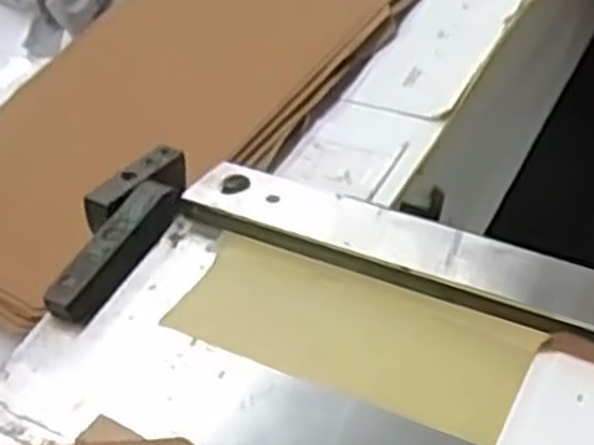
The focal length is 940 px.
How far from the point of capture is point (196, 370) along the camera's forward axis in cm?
39.2

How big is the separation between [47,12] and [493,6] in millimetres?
354

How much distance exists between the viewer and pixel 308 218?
1.410ft

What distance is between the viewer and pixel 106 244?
43.0 cm

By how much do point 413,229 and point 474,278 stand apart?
0.135 feet

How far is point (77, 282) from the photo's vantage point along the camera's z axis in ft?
1.361

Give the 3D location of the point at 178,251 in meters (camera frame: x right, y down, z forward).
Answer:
(-0.055, 0.014, 0.438)

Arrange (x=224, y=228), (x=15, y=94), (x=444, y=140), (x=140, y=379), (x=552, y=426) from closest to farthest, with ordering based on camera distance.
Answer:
(x=552, y=426) → (x=140, y=379) → (x=224, y=228) → (x=444, y=140) → (x=15, y=94)

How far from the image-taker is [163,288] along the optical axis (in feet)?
1.382

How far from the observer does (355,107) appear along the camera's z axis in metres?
0.668

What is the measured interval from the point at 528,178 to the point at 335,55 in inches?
19.33

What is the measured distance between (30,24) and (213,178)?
39.6cm

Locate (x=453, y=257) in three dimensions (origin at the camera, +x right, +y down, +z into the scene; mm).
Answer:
(68, 15, 405)

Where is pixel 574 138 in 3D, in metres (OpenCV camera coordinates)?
(0.325, -0.098, 1.097)

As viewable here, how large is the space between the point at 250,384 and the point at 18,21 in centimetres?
50.4

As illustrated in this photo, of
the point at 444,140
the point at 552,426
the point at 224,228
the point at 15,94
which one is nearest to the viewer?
the point at 552,426

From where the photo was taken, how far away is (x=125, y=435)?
374mm

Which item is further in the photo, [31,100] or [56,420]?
[31,100]

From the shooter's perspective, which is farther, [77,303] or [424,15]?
[424,15]

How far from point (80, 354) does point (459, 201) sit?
388mm

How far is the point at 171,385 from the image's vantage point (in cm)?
38.7

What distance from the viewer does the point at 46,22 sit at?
0.785 metres
